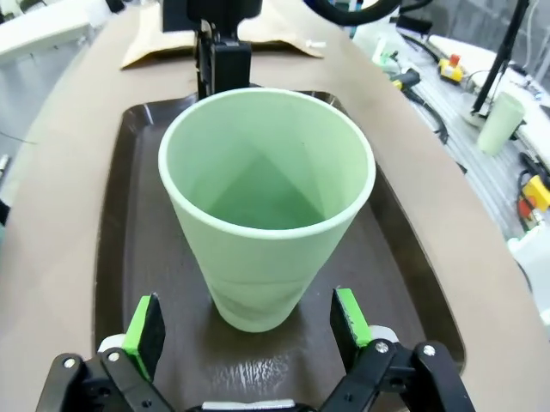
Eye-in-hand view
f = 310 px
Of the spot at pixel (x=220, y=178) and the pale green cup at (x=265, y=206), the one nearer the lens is the spot at pixel (x=220, y=178).
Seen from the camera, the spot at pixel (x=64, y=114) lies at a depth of 39.5 cm.
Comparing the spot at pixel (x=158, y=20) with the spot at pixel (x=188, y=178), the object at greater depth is the spot at pixel (x=158, y=20).
